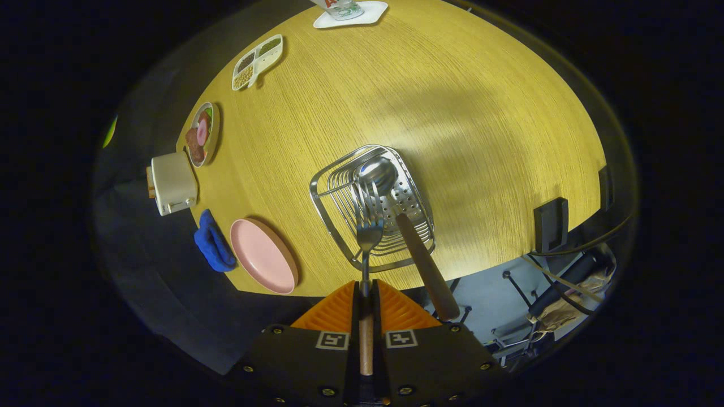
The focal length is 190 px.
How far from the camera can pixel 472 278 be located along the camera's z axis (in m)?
0.983

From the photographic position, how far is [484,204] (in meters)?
0.196

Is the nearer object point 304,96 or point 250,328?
point 304,96

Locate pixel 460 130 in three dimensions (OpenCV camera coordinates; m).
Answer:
(0.110, -0.108, 0.178)

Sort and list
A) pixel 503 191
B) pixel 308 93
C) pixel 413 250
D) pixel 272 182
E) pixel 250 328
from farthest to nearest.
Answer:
pixel 250 328, pixel 272 182, pixel 308 93, pixel 503 191, pixel 413 250

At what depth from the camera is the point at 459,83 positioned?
15.4cm

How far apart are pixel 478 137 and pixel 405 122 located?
0.090 m

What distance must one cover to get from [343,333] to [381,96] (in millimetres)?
262

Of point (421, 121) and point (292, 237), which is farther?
point (292, 237)

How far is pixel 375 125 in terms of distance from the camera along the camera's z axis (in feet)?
0.680

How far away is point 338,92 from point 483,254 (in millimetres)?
327

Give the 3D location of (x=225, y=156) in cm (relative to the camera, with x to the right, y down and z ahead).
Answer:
(-32.2, -14.2, 31.5)

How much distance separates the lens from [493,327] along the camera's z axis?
1127 mm

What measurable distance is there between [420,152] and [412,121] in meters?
0.046

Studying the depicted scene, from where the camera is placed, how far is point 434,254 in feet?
0.782

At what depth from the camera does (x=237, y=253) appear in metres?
0.360

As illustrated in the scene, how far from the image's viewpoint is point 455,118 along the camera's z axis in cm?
17.5

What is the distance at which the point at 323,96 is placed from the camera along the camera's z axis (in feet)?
0.694

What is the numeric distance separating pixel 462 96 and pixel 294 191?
0.285m

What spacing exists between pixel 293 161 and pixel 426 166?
0.192m

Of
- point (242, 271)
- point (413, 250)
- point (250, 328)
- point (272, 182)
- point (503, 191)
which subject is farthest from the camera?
point (250, 328)

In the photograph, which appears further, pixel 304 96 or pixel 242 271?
pixel 242 271

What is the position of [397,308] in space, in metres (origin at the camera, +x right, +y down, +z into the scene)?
(0.019, 0.067, 0.095)
